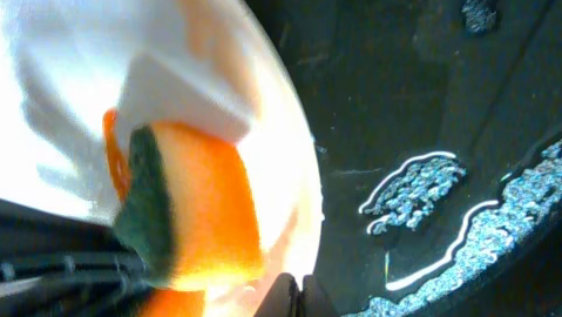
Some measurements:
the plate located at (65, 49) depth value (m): 0.125
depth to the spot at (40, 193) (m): 0.151
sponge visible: Yep
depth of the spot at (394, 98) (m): 0.114
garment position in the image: Not in view
